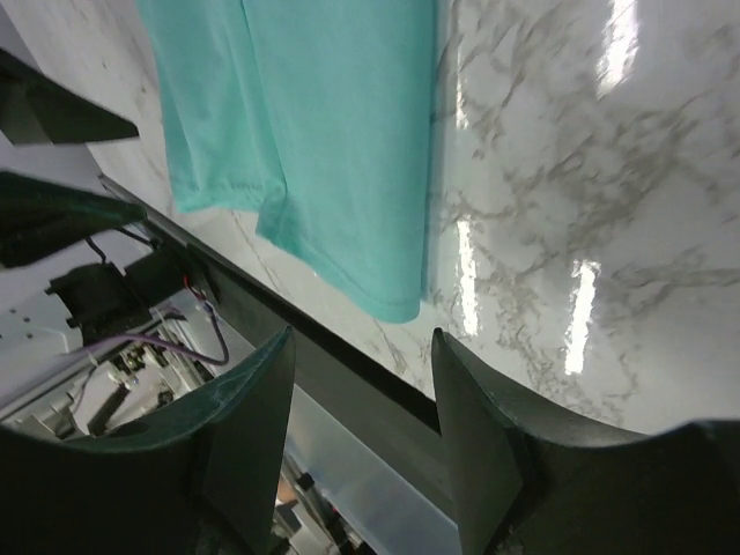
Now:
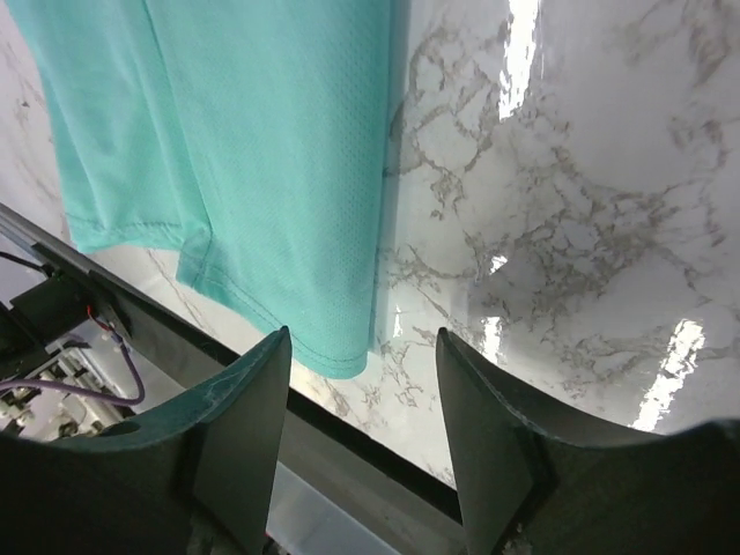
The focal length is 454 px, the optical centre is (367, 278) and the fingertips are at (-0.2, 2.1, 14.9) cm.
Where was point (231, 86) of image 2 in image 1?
[304, 47]
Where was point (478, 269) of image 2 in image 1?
[516, 206]
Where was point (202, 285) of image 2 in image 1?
[277, 238]
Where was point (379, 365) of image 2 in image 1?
[432, 315]
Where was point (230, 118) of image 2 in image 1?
[303, 78]
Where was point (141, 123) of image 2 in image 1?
[231, 90]
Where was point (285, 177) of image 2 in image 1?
[347, 128]
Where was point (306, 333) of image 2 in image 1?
[365, 278]
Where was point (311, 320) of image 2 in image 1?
[368, 264]
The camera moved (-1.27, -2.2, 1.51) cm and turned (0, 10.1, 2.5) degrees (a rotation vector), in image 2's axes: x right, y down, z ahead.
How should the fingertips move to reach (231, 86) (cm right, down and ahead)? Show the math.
Same point in image 1: (304, 47)
Lens distortion: small
Without the rotation = (304, 47) rotated by (0, -10.1, -2.5) degrees = (209, 42)
Disparity in y = 42 - 86 = -44 px
Pixels from centre = 42 - 278 = -236 px
Depth = (focal length * move down - pixels from centre * move ahead) / disparity = (454 * (-2.2) - (-236) * 1.51) / (-44) = (-998.8 - (-356.36)) / (-44) = -642.44 / (-44) = 14.6 cm
Right of the camera = (x - centre x) * depth / focal length = (231 - 367) * 14.6 / 454 = -4.4 cm
Down from the camera = (y - centre y) * depth / focal length = (86 - 278) * 14.6 / 454 = -6.2 cm
From the fingertips = (right, down, depth) - fingertips = (-4.4, -6.2, 14.6) - (-0.2, 2.1, 14.9) = (-4.2, -8.3, -0.3) cm
Would closing now pinch that exact spot? no
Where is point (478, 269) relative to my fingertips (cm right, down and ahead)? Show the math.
Same point in image 1: (516, 206)
Lens distortion: small
Without the rotation = (516, 206) rotated by (0, -10.1, -2.5) degrees = (428, 204)
Disparity in y = 204 - 269 = -65 px
Pixels from centre = 204 - 278 = -74 px
Depth = (focal length * move down - pixels from centre * move ahead) / disparity = (454 * (-2.2) - (-74) * 1.51) / (-65) = (-998.8 - (-111.74)) / (-65) = -887.06 / (-65) = 13.6 cm
Right of the camera = (x - centre x) * depth / focal length = (478 - 367) * 13.6 / 454 = 3.3 cm
Down from the camera = (y - centre y) * depth / focal length = (269 - 278) * 13.6 / 454 = -0.3 cm
From the fingertips = (right, down, depth) - fingertips = (3.3, -0.3, 13.6) - (-0.2, 2.1, 14.9) = (3.5, -2.4, -1.3) cm
Would closing now pinch that exact spot? no
